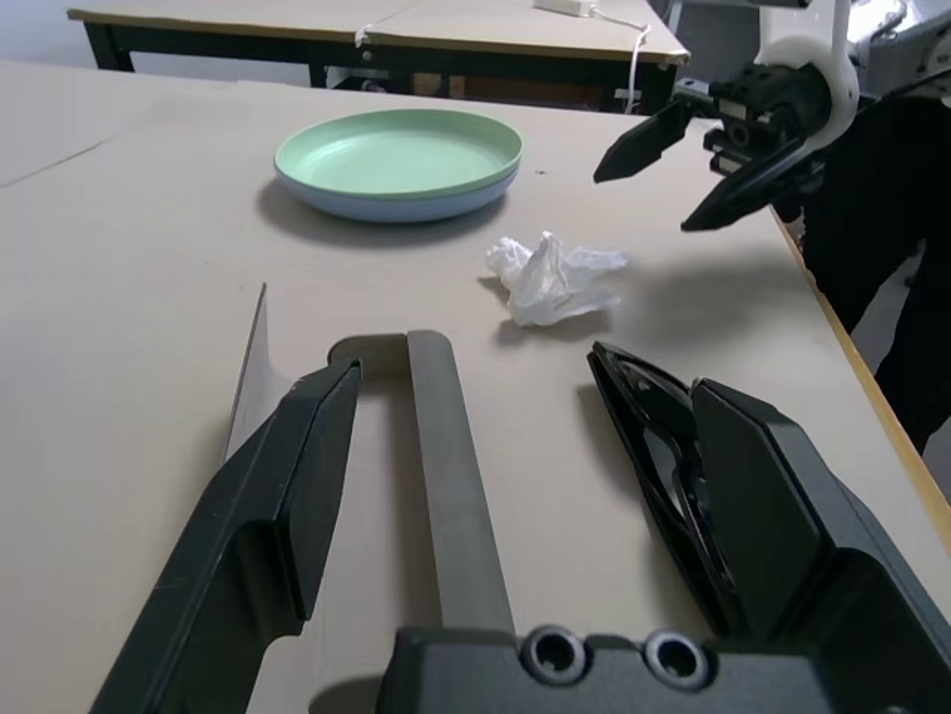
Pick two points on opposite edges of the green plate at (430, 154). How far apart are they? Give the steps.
Actual size ~ 18.9 cm
Endpoints: (275, 154), (519, 154)
Apparent size = 519 - 275 = 244 px
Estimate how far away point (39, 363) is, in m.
0.28
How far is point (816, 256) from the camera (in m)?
0.97
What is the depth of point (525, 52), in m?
0.95
